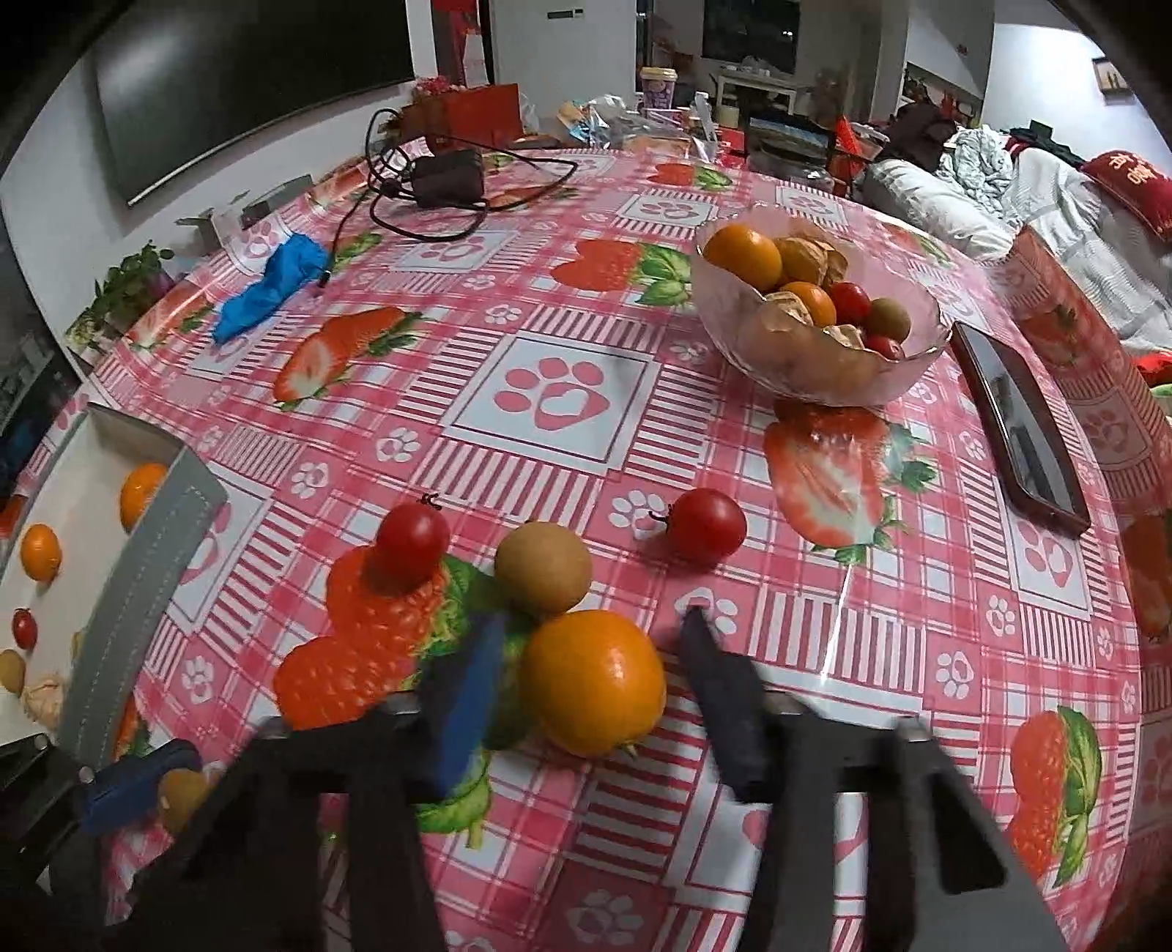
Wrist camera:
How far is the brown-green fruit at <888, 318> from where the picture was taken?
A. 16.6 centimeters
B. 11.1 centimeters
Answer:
A. 16.6 centimeters
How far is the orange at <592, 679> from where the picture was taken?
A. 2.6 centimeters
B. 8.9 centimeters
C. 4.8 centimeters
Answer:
B. 8.9 centimeters
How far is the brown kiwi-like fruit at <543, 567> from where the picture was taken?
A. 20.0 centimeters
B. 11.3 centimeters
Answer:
B. 11.3 centimeters
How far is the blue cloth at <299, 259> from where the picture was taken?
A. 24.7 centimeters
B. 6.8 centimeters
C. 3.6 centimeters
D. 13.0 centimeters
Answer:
A. 24.7 centimeters
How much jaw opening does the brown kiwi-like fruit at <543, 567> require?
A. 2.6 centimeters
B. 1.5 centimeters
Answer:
A. 2.6 centimeters
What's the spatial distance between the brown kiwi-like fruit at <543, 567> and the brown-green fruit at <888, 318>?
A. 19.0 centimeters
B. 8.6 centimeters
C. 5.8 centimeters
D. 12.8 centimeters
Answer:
A. 19.0 centimeters
